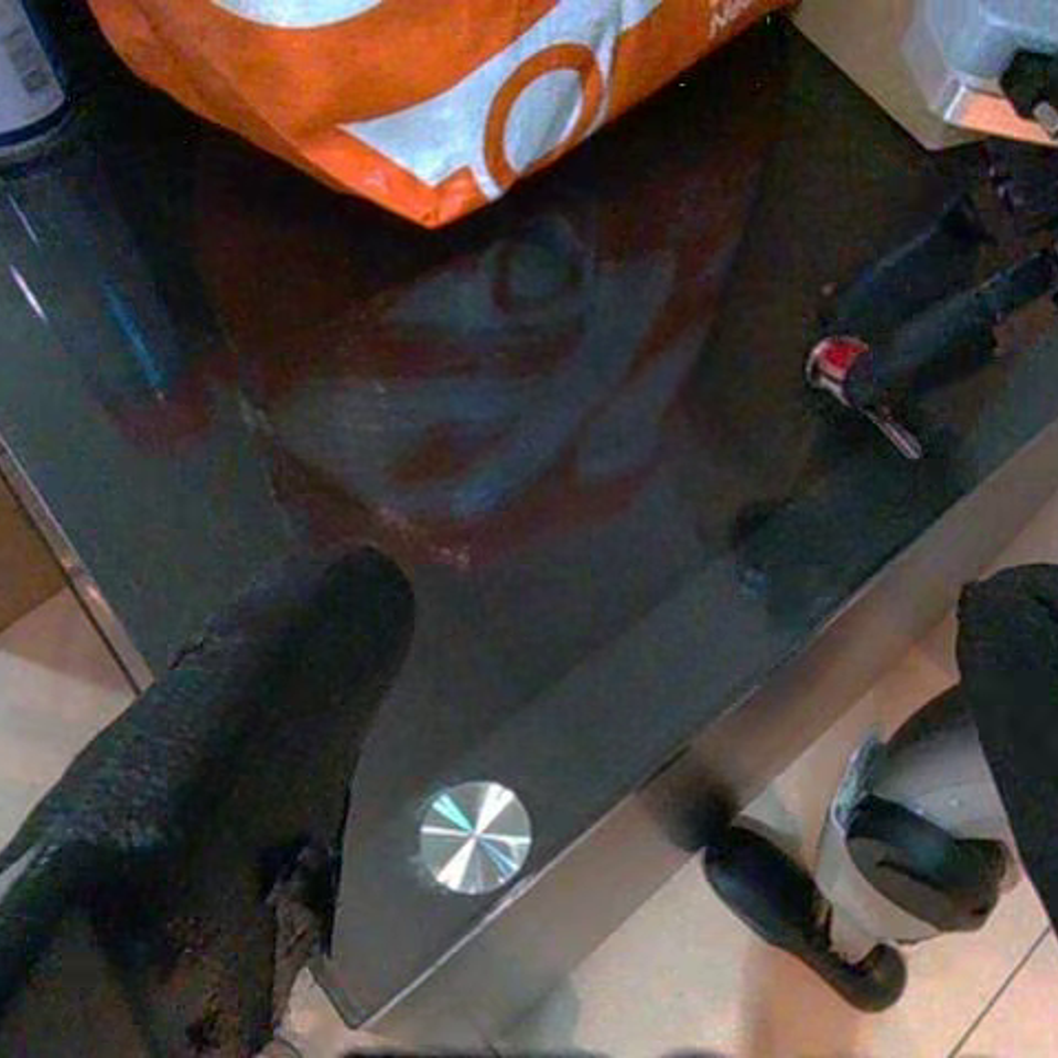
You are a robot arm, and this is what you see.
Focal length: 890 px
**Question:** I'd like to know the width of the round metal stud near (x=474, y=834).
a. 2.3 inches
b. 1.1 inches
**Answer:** b

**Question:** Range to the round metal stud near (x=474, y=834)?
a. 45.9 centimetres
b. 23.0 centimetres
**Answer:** b

